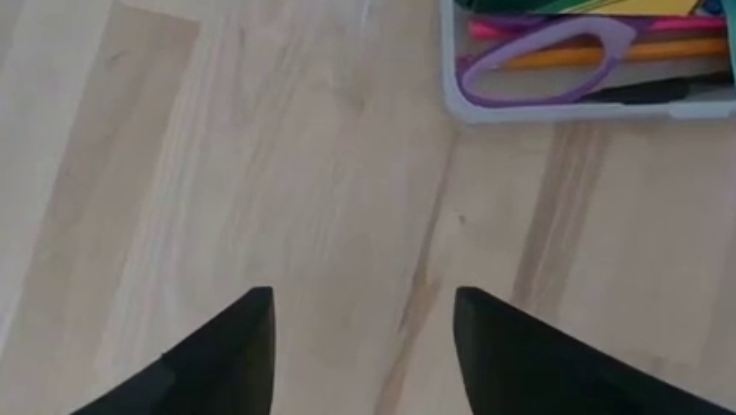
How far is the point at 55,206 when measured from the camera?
0.267m

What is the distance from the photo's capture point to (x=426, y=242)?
274mm

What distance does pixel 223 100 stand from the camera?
0.276 meters

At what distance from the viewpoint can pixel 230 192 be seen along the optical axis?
0.272 m

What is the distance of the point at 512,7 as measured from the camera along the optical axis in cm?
26.0

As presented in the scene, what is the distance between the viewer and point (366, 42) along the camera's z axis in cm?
28.2

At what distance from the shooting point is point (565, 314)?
0.899ft

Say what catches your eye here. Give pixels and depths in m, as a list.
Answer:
- purple-handled scissors (537, 57): 0.276 m

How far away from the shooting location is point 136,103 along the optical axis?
27.4cm

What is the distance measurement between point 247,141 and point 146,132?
0.171ft

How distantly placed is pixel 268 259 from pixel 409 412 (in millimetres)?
100

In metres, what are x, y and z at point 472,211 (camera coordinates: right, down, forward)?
(0.050, 0.002, 0.276)

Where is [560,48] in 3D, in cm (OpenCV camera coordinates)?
(9.1, -7.5, 27.4)

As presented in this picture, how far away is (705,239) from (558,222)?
7.0cm

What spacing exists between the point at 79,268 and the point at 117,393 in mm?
233
